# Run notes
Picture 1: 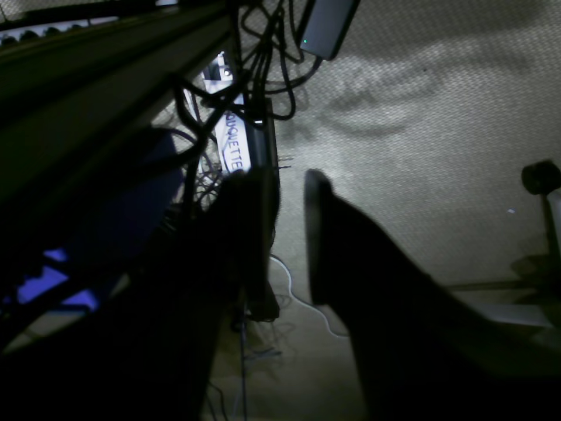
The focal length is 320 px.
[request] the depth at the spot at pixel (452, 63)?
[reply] 53.5 cm
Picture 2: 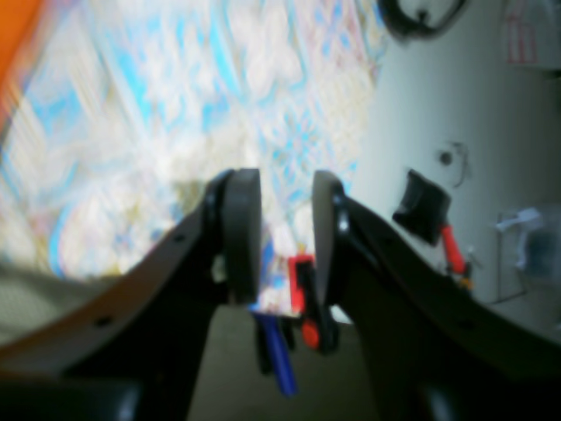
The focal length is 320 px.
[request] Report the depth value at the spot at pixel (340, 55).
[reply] 32.5 cm
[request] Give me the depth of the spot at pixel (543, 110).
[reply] 64.8 cm
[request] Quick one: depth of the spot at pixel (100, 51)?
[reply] 20.2 cm
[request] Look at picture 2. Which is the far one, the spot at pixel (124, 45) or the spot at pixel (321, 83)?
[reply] the spot at pixel (321, 83)
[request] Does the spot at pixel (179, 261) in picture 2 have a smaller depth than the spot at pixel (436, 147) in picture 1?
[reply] yes
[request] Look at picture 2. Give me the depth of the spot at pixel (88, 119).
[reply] 20.1 cm
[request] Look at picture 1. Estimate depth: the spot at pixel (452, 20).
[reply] 50.1 cm
